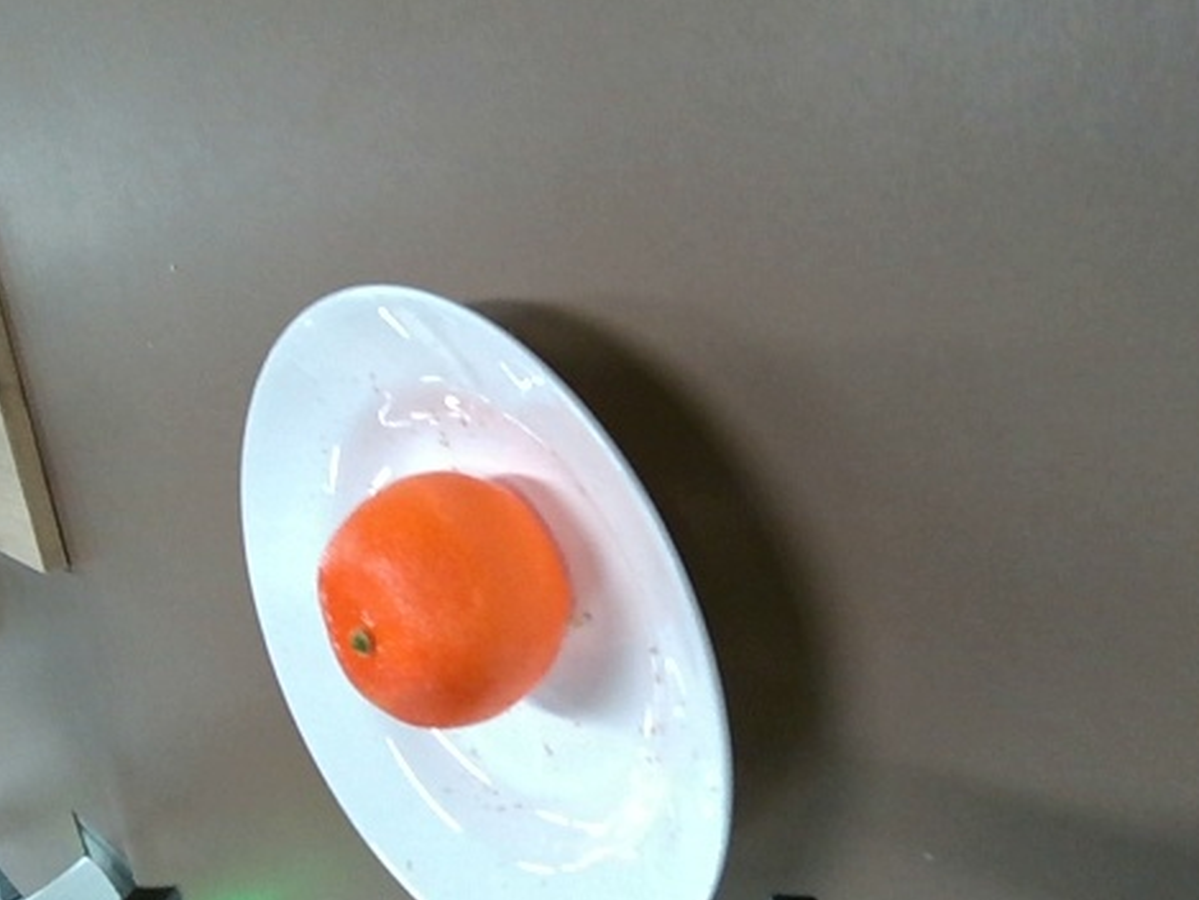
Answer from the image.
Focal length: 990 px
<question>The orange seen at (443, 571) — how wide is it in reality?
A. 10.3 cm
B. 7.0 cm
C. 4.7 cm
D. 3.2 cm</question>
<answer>B.</answer>
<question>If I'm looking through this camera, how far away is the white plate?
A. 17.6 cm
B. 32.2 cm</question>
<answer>B.</answer>
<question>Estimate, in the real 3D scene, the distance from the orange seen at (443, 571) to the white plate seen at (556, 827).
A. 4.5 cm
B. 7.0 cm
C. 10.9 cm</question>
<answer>C.</answer>
